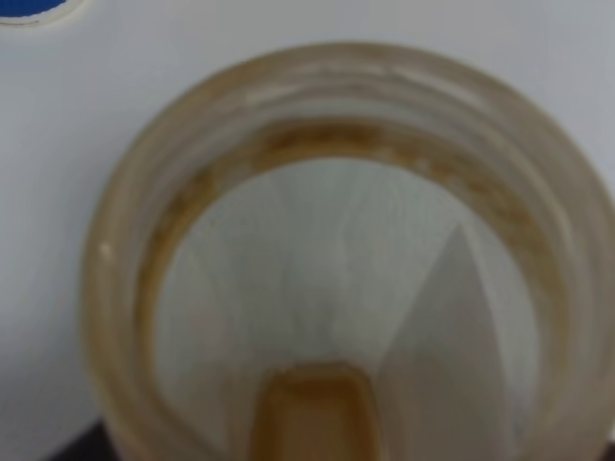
distance from camera to the spot at (493, 55) = 24 centimetres.
less depth (the spot at (503, 25) vs the spot at (71, 213)) = The spot at (71, 213).
the spot at (58, 190) camera range = 20 centimetres.
depth reading for the spot at (88, 157) = 21 centimetres.
depth to the spot at (210, 17) = 25 centimetres.
the spot at (116, 34) depth from viewpoint = 24 centimetres.
